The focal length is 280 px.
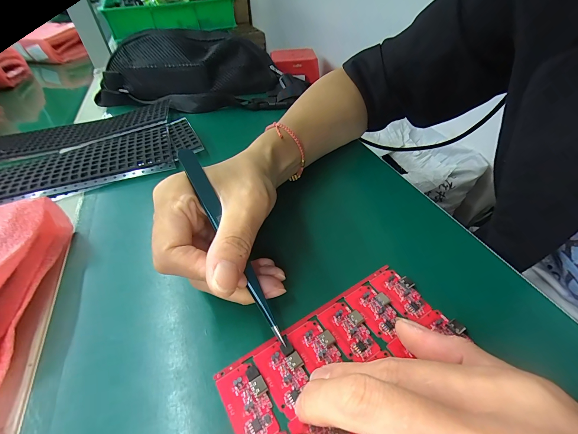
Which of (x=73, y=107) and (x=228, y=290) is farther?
(x=73, y=107)

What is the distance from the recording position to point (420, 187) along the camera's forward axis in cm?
69.3

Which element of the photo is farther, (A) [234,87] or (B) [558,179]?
(A) [234,87]

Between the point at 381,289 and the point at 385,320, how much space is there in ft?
0.074

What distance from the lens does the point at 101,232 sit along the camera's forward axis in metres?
0.237

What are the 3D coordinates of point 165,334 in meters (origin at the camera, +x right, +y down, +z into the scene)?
(-0.075, 0.071, 0.168)

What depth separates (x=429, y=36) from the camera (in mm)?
249

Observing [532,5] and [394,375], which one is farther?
[532,5]

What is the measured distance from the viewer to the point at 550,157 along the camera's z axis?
0.170 metres

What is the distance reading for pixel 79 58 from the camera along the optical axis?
642 mm

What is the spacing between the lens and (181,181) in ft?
0.524

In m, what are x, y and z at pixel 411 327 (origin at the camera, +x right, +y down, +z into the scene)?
(0.064, 0.058, 0.144)

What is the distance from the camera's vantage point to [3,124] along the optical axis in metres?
0.462

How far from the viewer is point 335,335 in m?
0.164

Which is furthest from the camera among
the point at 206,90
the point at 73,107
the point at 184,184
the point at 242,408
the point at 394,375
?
the point at 73,107

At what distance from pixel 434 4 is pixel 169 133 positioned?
30.1 centimetres

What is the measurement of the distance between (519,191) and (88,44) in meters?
0.736

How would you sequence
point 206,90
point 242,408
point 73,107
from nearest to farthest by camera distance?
point 242,408 < point 206,90 < point 73,107

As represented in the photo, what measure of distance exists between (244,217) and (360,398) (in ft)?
0.325

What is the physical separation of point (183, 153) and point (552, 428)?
191mm

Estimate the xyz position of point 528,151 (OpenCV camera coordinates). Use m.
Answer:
(0.152, -0.042, 0.176)

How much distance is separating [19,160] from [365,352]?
0.426 meters

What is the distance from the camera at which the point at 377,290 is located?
7.30 inches
